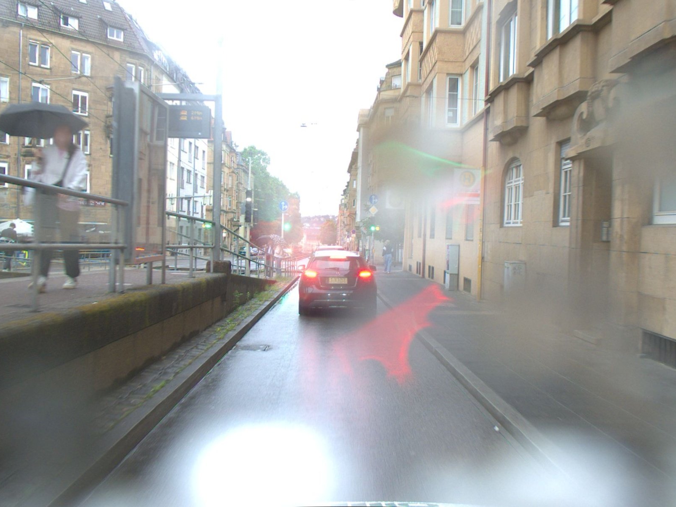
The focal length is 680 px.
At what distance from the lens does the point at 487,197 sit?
19.2 meters

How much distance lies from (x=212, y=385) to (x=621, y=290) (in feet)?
19.7

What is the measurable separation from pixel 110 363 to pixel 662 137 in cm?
765

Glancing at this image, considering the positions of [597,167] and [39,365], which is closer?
[39,365]

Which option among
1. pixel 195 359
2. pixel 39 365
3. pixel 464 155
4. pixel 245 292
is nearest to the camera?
pixel 39 365

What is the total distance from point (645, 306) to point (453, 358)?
288 centimetres

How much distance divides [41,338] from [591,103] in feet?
30.1

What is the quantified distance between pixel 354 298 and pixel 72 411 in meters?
9.69

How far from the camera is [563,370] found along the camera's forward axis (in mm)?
8169

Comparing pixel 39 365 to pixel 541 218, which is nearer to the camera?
pixel 39 365

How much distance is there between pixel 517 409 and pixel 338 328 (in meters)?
7.07

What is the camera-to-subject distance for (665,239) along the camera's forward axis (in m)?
8.91

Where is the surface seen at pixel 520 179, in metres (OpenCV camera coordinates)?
(4.44, -1.72, 16.52)

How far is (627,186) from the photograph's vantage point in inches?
380

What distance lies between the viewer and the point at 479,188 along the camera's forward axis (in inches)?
719

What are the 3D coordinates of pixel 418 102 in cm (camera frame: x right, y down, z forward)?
(368, -660, 3119)

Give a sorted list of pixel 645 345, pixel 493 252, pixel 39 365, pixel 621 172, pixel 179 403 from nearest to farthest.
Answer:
pixel 39 365
pixel 179 403
pixel 645 345
pixel 621 172
pixel 493 252

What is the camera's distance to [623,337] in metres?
9.58

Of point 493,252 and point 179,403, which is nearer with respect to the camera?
point 179,403

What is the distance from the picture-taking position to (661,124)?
368 inches

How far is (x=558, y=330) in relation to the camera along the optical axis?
12172 mm

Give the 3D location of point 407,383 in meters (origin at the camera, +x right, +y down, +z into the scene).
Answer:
(0.78, 1.40, 7.73)

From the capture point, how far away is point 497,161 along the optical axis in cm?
1814
